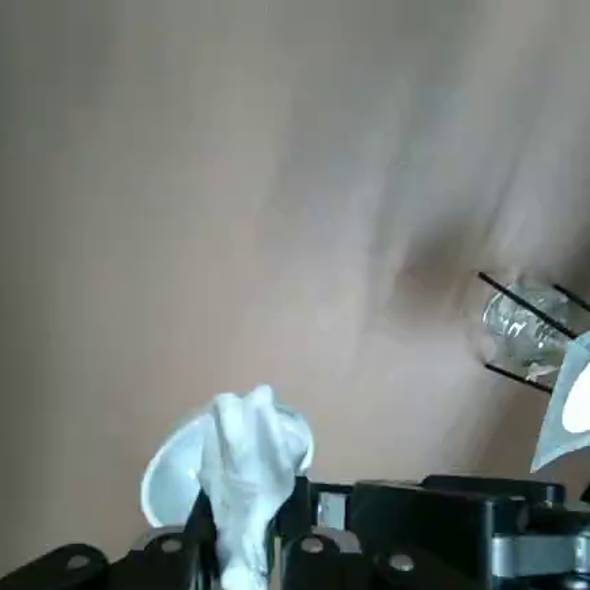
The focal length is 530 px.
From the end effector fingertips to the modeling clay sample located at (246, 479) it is 2.6 centimetres.
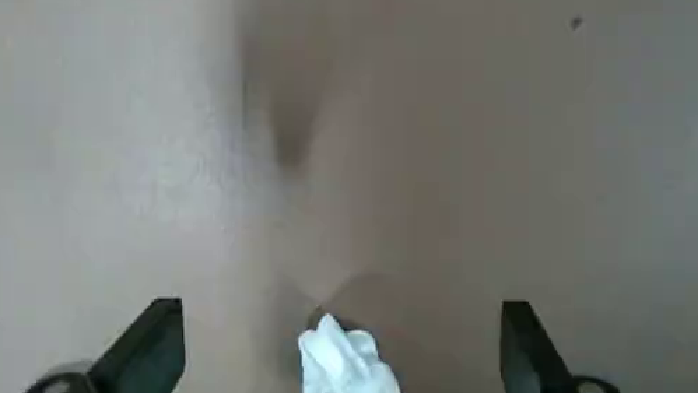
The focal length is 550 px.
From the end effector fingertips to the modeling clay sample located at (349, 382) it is 6.8 centimetres.
